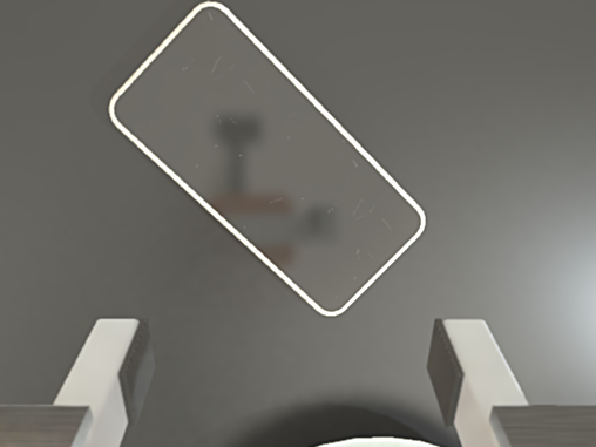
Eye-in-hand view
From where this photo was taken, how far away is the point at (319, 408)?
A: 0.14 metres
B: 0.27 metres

B

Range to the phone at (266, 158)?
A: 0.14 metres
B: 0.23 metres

B

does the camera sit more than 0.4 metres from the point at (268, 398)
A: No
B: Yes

A

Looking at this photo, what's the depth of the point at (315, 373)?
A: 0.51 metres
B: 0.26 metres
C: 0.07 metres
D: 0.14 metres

B

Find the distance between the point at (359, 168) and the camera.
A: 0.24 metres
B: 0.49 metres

A

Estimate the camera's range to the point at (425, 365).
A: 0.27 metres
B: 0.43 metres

A

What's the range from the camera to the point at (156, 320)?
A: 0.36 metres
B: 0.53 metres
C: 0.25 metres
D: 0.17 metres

C

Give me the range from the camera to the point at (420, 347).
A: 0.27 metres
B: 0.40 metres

A

